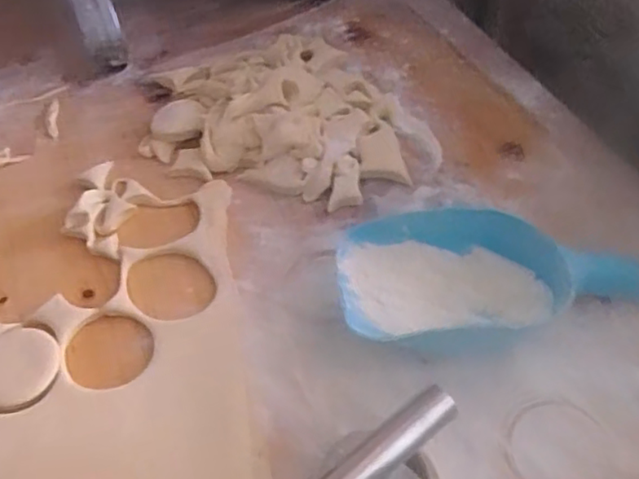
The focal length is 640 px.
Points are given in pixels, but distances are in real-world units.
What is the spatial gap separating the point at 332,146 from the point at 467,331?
26.1 cm

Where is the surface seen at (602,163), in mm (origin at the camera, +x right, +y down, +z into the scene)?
(285, -77, 650)

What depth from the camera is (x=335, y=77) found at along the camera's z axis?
0.728 meters

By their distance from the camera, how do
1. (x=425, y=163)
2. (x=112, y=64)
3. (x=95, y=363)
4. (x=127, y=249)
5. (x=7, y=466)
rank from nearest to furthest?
(x=7, y=466)
(x=95, y=363)
(x=127, y=249)
(x=425, y=163)
(x=112, y=64)

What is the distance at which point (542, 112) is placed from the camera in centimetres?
70.4

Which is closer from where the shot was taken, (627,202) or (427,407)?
(427,407)

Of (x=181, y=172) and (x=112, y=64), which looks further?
(x=112, y=64)

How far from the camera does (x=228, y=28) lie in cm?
82.5

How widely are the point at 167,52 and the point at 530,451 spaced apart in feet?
2.024

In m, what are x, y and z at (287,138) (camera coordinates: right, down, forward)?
(-0.032, -0.100, 0.631)

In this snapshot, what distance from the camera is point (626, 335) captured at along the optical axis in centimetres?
51.7

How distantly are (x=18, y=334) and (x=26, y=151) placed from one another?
24.3 cm

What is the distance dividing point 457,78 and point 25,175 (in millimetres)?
484

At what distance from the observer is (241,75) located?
692mm

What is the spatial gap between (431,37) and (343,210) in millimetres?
300

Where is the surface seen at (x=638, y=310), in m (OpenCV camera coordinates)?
(0.262, 0.058, 0.529)

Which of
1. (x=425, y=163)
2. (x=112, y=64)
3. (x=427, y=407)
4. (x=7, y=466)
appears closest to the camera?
(x=427, y=407)

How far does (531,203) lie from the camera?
0.614 metres

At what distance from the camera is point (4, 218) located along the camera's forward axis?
63.6 centimetres

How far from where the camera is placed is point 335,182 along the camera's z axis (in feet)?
2.040

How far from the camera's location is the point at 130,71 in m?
0.757

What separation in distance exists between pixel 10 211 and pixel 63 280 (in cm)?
11.7

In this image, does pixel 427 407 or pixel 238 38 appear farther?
pixel 238 38
